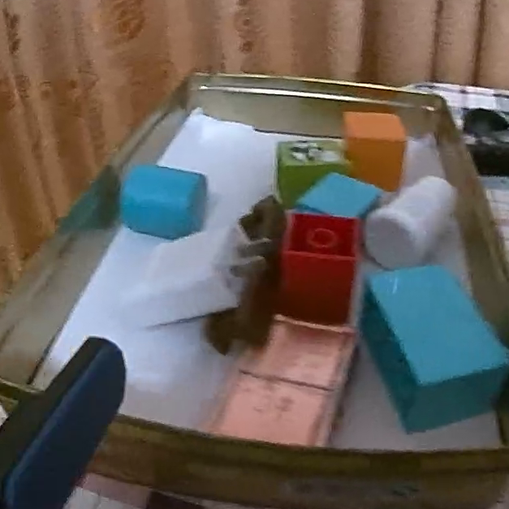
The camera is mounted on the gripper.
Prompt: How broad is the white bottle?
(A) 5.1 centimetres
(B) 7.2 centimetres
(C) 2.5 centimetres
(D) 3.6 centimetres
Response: (D)

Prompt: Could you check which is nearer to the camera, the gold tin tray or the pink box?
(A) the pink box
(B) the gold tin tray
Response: (B)

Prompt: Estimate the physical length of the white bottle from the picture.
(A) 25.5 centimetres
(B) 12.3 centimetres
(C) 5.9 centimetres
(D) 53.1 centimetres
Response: (C)

